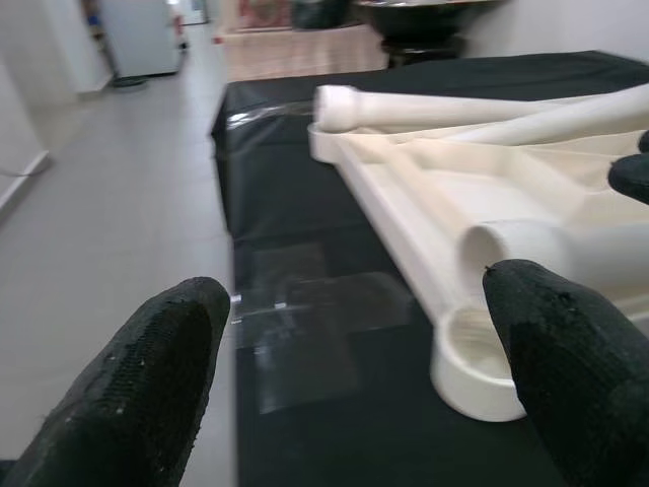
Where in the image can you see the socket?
[478,365]

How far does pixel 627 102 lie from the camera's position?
43.9 centimetres

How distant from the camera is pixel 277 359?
0.245m

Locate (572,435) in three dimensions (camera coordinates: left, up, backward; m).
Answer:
(-0.040, -0.031, -0.068)

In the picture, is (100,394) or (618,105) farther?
(618,105)

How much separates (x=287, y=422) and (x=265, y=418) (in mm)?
13

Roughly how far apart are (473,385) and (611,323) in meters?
0.138

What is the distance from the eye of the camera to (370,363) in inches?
9.38

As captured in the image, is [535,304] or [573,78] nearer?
[535,304]

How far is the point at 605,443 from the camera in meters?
0.061

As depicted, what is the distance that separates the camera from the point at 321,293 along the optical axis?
0.290 m

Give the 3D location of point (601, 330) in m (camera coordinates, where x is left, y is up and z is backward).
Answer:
(-0.043, -0.014, -0.066)

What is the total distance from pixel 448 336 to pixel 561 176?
24.8 centimetres

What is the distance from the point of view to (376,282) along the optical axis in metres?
0.297

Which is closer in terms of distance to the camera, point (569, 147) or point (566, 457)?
point (566, 457)

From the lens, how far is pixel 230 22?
1.299 metres

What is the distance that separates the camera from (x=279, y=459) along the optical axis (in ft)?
0.647

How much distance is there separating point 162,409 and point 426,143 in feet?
1.301
